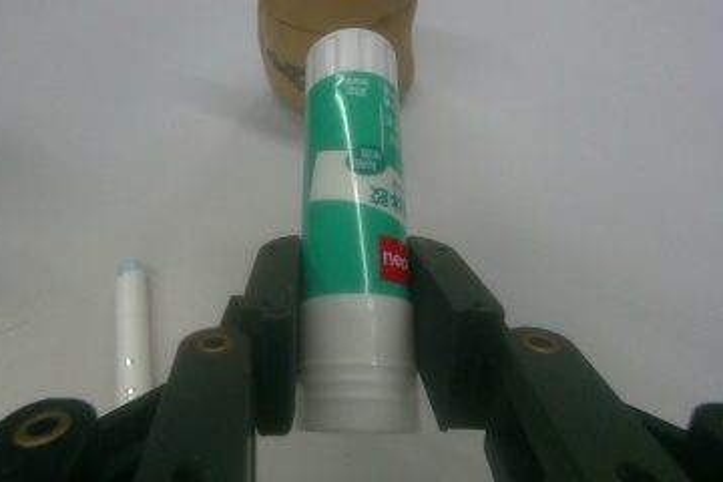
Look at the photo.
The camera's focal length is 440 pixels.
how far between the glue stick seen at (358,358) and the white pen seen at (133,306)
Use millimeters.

129

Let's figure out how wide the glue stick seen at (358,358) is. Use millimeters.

20

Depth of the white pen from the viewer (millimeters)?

175

